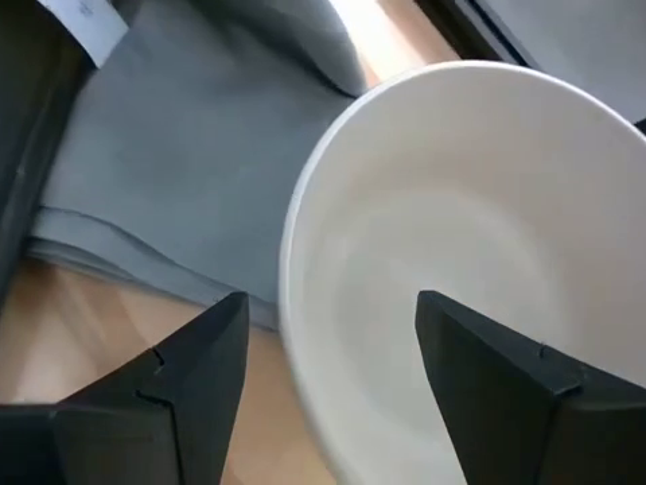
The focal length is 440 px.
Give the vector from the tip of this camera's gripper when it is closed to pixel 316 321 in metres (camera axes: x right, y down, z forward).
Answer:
(-0.008, 0.014, 0.069)

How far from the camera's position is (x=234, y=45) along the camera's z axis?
198 millimetres

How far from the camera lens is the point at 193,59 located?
191 mm

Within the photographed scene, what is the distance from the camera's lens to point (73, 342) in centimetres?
15.8

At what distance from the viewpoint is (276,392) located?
0.17 metres

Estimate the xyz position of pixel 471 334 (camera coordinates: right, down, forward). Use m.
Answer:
(0.027, 0.017, 0.082)

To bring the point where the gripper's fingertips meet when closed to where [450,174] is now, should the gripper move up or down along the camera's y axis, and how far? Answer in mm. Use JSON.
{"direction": "up", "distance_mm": 49}

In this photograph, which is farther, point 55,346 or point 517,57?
point 517,57

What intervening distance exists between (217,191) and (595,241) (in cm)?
16.5

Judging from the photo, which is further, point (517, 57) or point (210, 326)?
point (517, 57)

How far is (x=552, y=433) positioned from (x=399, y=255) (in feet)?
0.46

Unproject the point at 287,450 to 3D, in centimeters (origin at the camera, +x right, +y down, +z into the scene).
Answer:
(-1.4, 8.1, 17.0)

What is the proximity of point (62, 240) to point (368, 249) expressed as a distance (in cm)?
12.3

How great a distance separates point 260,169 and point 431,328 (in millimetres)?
121

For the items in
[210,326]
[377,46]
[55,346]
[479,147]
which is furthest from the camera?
[377,46]

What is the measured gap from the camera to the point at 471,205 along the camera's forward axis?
21.0 centimetres

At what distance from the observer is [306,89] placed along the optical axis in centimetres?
20.8

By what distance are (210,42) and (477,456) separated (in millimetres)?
189

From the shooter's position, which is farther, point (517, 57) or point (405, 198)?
point (517, 57)

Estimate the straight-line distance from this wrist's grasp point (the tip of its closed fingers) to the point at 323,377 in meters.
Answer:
0.07

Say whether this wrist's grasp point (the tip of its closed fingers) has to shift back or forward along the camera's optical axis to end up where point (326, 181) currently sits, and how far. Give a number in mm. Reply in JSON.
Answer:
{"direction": "forward", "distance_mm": 41}

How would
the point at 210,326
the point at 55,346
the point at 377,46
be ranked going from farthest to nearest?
the point at 377,46 > the point at 55,346 > the point at 210,326

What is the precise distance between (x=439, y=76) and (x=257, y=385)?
13.6cm

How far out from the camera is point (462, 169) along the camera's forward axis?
0.657 feet

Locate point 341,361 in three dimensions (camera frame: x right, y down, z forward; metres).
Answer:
(0.007, 0.049, 0.181)

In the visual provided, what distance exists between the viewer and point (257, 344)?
17.7 cm

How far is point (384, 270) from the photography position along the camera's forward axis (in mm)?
198
